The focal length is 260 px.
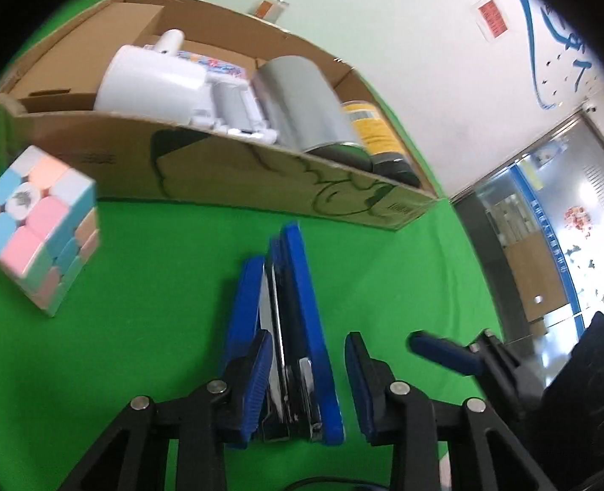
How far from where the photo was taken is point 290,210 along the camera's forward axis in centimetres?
23.6

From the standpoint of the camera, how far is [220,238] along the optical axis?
0.196 m

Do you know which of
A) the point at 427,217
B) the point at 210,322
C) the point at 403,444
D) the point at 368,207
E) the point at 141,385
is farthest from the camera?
the point at 427,217

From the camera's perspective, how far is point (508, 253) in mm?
1873

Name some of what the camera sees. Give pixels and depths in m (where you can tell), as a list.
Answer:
- cube [35,234]
- green cloth [128,357]: 0.117 m

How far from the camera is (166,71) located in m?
0.113

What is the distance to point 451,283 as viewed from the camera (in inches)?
16.13

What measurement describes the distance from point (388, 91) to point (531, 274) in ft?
6.424

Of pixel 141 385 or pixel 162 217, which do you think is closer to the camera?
pixel 141 385

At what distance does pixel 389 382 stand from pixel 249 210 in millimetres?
180

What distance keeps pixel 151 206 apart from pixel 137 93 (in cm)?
8.9

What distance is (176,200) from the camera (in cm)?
17.9

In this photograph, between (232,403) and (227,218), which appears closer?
(232,403)

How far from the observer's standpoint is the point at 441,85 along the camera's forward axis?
1106mm

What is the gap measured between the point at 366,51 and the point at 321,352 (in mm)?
1258

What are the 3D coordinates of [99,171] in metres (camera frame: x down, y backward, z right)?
(-0.048, -0.120, -0.123)

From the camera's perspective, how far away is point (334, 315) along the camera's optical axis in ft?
0.744

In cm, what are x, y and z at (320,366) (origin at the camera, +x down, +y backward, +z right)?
(5.8, -11.6, 0.9)
